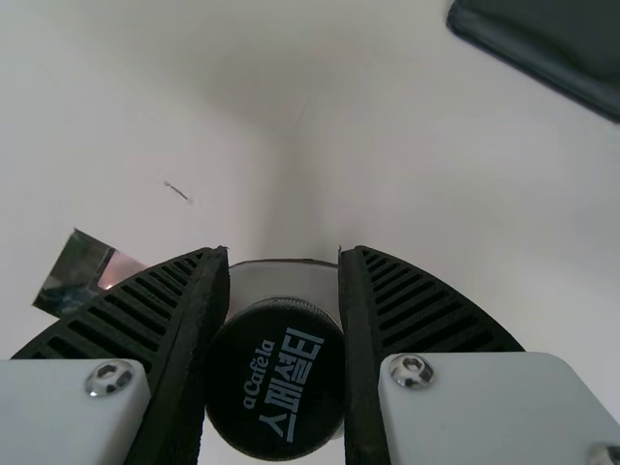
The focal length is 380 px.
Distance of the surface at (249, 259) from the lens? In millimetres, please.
266
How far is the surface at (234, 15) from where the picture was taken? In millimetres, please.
270
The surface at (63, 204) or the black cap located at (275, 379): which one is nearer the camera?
black cap located at (275, 379)
